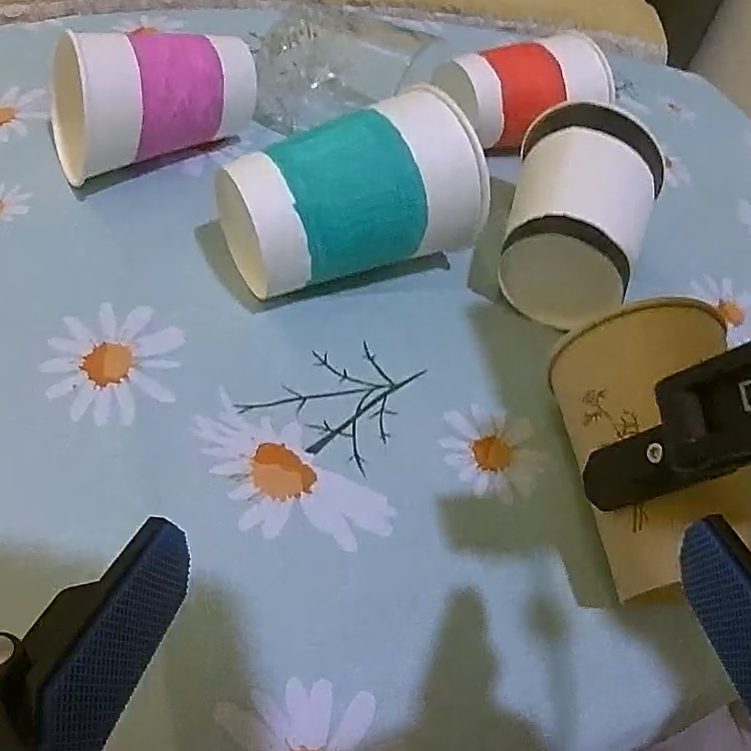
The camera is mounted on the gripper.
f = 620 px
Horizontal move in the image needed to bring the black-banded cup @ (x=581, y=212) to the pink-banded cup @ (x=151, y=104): left.
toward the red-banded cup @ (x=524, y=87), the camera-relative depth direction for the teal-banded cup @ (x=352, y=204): farther
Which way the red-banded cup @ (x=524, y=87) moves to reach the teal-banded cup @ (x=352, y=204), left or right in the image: left.
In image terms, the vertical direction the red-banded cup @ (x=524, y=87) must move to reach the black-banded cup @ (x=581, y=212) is down.
